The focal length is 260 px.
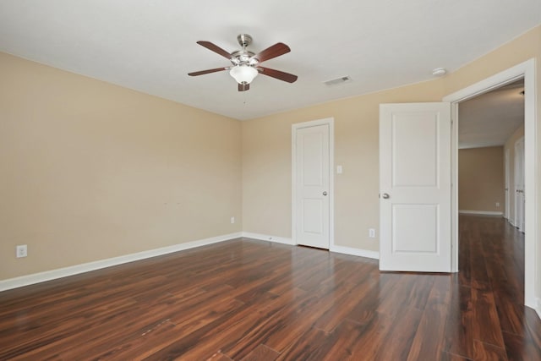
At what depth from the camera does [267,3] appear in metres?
1.87

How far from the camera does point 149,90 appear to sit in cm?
360

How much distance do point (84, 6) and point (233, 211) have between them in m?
3.76

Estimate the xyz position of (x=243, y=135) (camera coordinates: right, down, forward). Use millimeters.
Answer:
(-568, -926, 5273)

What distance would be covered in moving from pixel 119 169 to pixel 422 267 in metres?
4.07

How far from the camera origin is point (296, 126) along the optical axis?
451 cm

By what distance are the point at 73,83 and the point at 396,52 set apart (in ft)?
11.9

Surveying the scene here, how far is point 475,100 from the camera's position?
4.09 metres

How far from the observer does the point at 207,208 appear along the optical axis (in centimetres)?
458

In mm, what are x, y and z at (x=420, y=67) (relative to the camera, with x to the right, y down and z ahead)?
(1692, -1278, 2879)

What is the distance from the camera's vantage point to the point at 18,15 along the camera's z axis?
2.00 metres

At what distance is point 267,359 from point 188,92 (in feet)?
11.1

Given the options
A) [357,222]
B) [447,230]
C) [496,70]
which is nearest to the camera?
[496,70]

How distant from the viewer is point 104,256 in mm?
3270

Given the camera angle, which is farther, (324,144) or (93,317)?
(324,144)

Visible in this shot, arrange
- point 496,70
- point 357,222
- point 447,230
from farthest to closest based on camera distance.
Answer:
point 357,222 → point 447,230 → point 496,70

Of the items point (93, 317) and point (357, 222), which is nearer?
point (93, 317)

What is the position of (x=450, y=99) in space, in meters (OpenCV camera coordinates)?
(2.14, -0.96, 3.03)

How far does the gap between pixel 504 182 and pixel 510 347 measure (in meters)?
9.05

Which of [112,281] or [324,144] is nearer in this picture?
[112,281]

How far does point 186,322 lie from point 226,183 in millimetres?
3140

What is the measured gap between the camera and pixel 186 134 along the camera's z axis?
13.9 feet

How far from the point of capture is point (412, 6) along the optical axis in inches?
74.4
